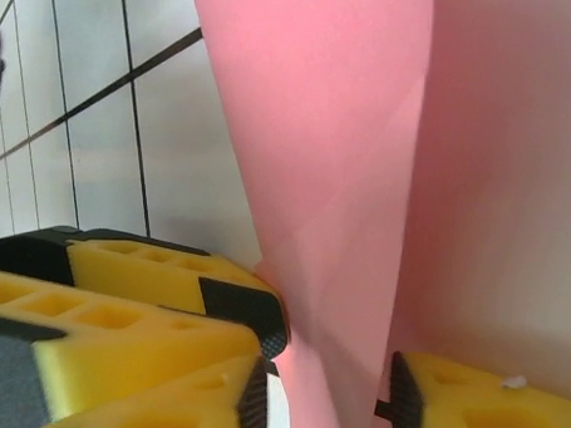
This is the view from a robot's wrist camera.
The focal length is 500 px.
fingers to the paper at 319,79 forward along the gripper's pointing direction: 4.4 centimeters
sideways move to the paper at 319,79: Left by 0.2 centimeters
wrist image vertical delta from the gripper axis to the paper at 319,79: Up by 4.6 centimeters
